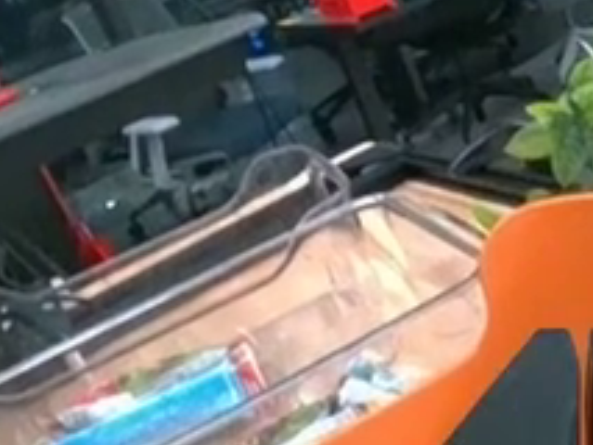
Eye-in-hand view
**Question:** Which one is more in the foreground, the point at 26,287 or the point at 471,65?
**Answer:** point at 26,287

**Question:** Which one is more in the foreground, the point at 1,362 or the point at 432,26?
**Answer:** point at 1,362

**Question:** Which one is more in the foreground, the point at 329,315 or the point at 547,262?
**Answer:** point at 547,262

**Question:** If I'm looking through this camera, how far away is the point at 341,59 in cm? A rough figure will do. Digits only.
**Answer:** 249

